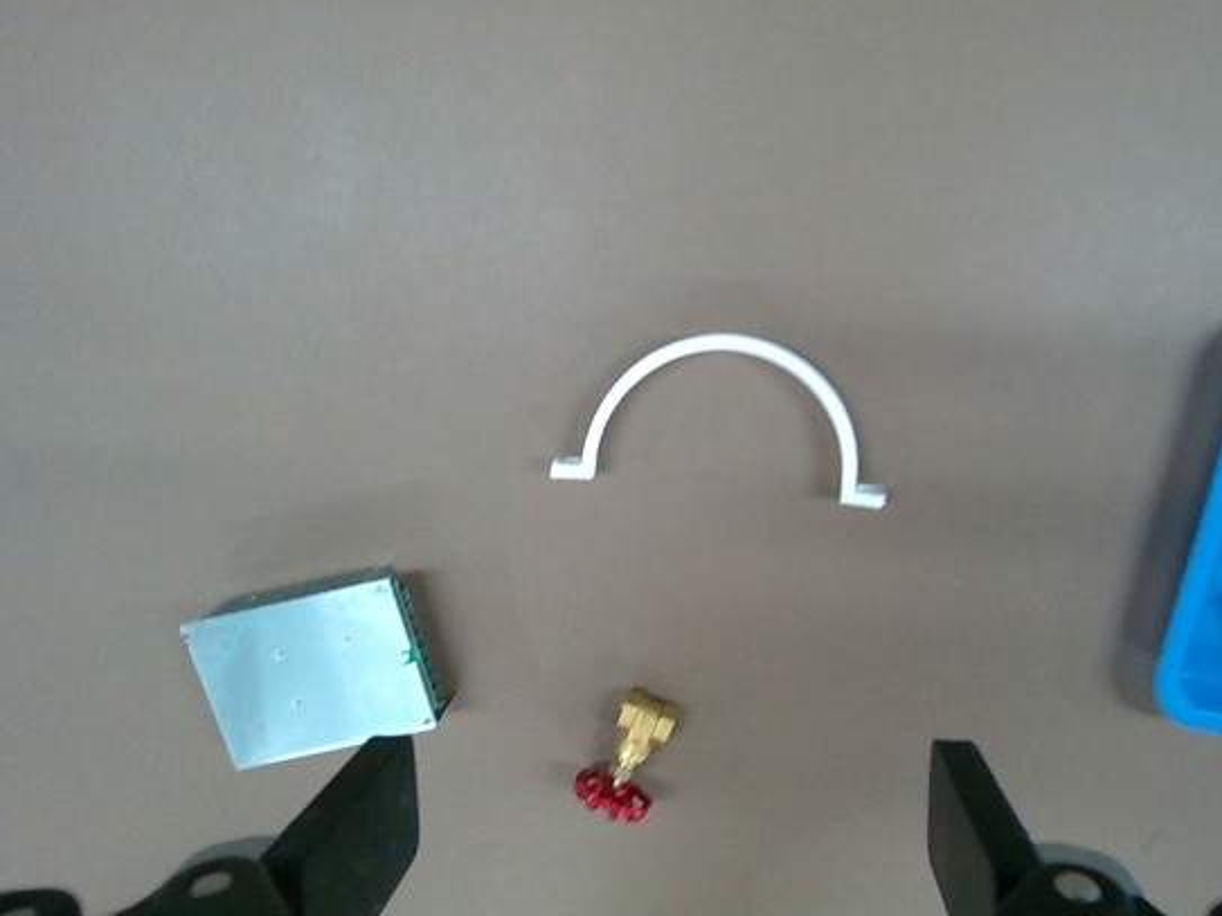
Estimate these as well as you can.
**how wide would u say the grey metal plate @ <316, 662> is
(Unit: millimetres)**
That'd be about 137 millimetres.

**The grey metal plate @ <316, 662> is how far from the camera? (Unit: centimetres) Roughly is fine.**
Around 52 centimetres.

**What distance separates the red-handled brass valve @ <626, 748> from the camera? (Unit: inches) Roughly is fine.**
Roughly 22 inches.

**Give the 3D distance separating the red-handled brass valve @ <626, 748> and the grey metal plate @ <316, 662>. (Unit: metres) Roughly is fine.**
It's about 0.19 metres.

